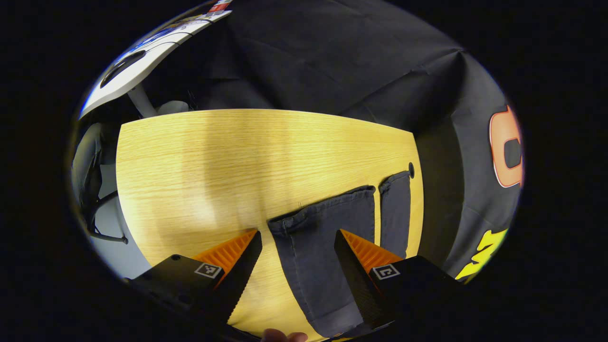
Relative to the camera, point (253, 126) sits at a depth of 15 cm.
Relative to the camera, point (415, 253) sits at a depth of 46 cm.
Relative to the camera, point (397, 266) sits at a depth of 6 cm.
Relative to the camera, point (313, 223) sits at a depth of 18 cm.
Relative to the camera, point (261, 207) sits at a depth of 15 cm.
Relative to the camera, point (403, 187) sits at a depth of 34 cm.
Point (397, 266) and point (253, 126) are 19 cm apart.
The picture puts point (221, 222) at a depth of 13 cm.
